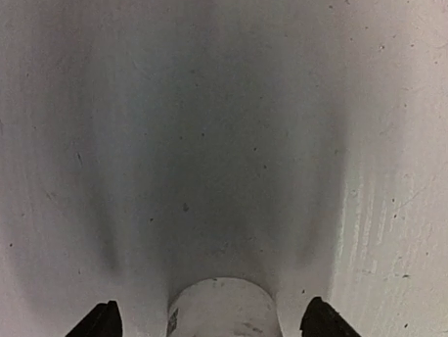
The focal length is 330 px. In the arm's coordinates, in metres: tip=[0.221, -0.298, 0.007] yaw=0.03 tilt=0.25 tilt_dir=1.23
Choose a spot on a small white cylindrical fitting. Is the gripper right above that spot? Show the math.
Small white cylindrical fitting: pixel (225, 332)
Going straight down, the gripper lands at: (217, 318)
Offset right in the image ≈ 0.000 m
Offset up in the image ≈ 0.010 m (as if seen from straight overhead; perspective puts the point's pixel below the landing spot)
Image right, in the arm's axes = (cos(yaw), sin(yaw)) = (cos(0.03), sin(0.03)) = (1.000, 0.030)
Image up, in the arm's axes = (-sin(yaw), cos(yaw)) = (-0.030, 1.000)
Move = offset right · image right + offset up · image up = 0.000 · (1.000, 0.030) + 0.010 · (-0.030, 1.000) = (0.000, 0.010) m
Goal = tip + move = (0.221, -0.298) + (0.000, 0.010) = (0.221, -0.288) m
Distance to move = √(0.000² + 0.010²) = 0.010 m
Lined up (within 0.02 m)? 0.010 < 0.02, so yes
